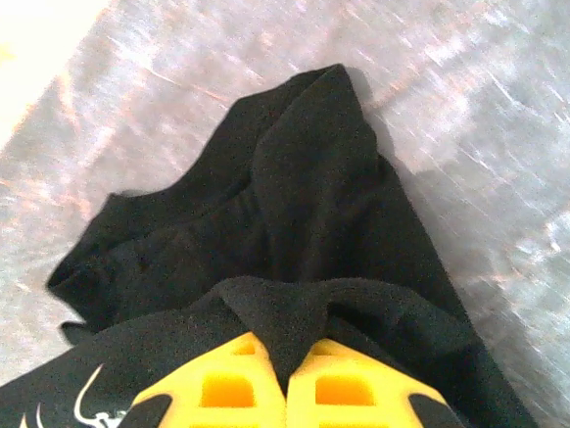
In camera coordinates, the surface at (527, 41) has a depth of 5.1 inches.
The surface at (60, 63) lies at roughly 9.9 inches from the camera.
Along the camera's viewing axis, the surface at (282, 188) is 6.7 inches out.
Relative to the camera, the surface at (322, 167) sits at a depth of 6.3 inches.
The segment joining the surface at (282, 188) and the surface at (60, 63) has a length of 7.5 inches.
The real-world distance between the surface at (129, 172) and the surface at (527, 41) is approximately 8.5 inches.
